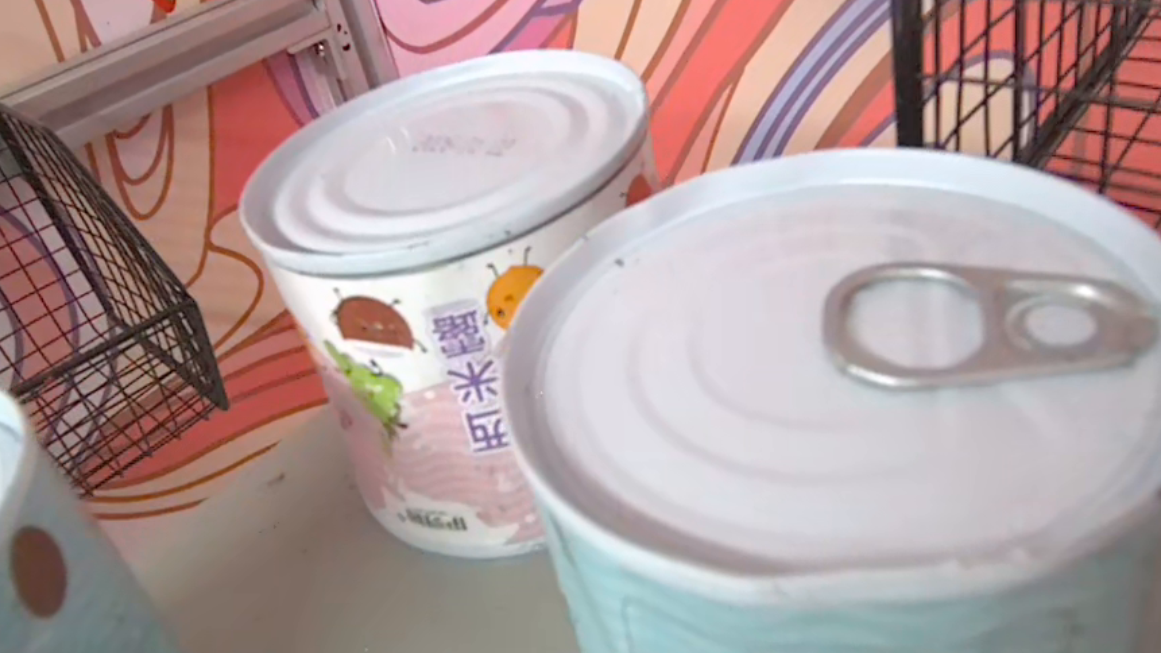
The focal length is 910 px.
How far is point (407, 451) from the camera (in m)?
0.159
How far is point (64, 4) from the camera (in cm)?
45.5
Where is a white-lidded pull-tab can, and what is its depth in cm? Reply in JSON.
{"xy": [420, 201], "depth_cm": 15.4}
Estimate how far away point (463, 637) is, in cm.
15.7
